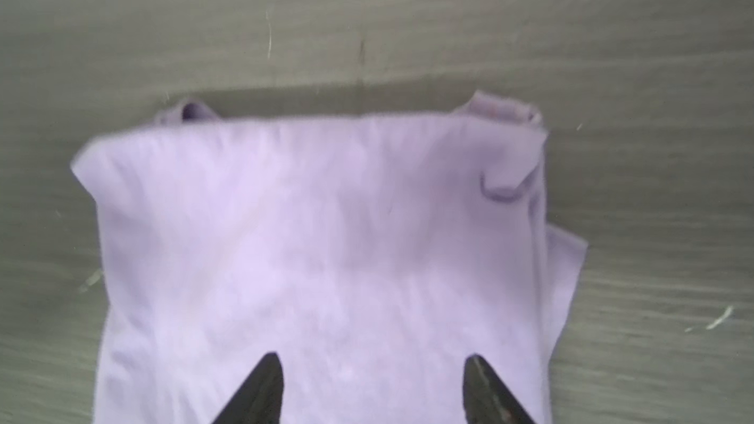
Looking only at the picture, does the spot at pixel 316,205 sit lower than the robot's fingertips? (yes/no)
No
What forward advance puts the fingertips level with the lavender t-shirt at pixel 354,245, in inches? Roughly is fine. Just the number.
3
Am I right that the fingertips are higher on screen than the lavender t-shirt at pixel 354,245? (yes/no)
No
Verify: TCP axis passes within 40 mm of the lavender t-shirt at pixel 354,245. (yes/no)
Yes
